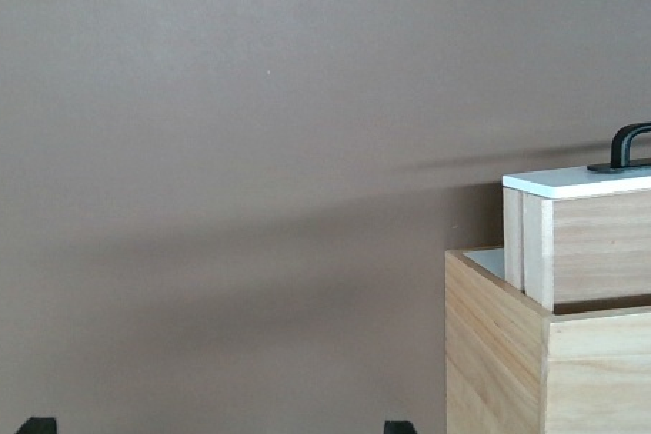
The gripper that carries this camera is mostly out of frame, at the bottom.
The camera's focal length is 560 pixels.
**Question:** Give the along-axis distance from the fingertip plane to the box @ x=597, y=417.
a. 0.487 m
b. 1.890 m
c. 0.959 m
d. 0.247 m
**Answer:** d.

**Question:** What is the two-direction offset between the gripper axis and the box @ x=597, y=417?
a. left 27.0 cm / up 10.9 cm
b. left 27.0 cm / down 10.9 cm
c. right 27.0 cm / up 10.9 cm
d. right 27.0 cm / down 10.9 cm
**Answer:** d.

